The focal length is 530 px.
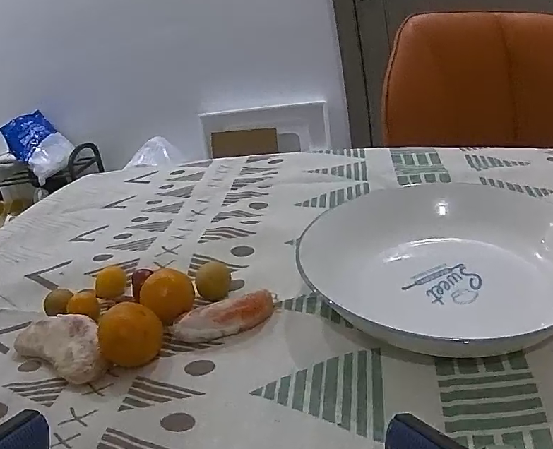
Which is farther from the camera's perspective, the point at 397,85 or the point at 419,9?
the point at 419,9

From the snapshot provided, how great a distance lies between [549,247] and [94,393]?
1.057ft

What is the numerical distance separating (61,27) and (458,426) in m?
2.07

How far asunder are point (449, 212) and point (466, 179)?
0.12 m

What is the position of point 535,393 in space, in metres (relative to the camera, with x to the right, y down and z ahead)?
(0.140, 0.084, 0.246)

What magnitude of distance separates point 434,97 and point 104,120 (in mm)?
1544

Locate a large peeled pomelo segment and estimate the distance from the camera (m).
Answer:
(66, 348), 0.320 m

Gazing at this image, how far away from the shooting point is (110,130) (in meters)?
2.02

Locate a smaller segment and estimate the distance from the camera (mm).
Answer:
(226, 317), 326 mm

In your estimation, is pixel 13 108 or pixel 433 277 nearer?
pixel 433 277

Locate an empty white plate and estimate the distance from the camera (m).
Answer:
[454, 269], 0.360 m

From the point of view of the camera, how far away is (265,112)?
184.9 centimetres

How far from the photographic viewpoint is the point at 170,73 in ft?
6.17

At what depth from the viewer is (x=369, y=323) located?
0.881 feet

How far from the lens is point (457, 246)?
0.39 meters

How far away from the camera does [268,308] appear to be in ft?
1.12

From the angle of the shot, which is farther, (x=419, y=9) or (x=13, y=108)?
(x=13, y=108)

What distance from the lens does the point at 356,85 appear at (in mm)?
1770

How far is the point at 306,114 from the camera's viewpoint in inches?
72.00

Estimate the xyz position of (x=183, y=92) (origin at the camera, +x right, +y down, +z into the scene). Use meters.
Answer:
(-0.336, -0.498, 1.905)
